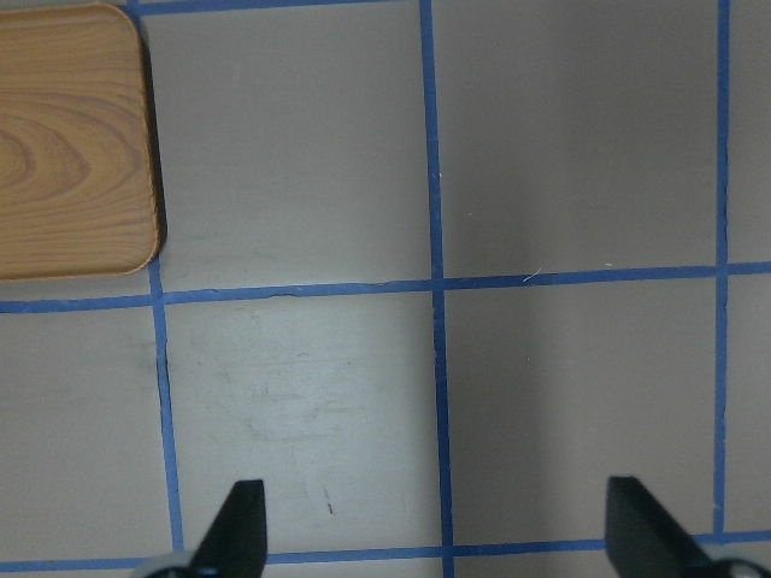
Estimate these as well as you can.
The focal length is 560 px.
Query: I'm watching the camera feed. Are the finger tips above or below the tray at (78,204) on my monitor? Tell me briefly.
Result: In the image, the finger tips are below the tray at (78,204).
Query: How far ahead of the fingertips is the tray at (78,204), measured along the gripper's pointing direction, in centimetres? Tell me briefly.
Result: 32.6 centimeters ahead.
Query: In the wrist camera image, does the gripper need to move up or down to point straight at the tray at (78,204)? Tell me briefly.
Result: Up, in the image.
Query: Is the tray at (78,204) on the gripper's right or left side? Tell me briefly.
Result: Left.
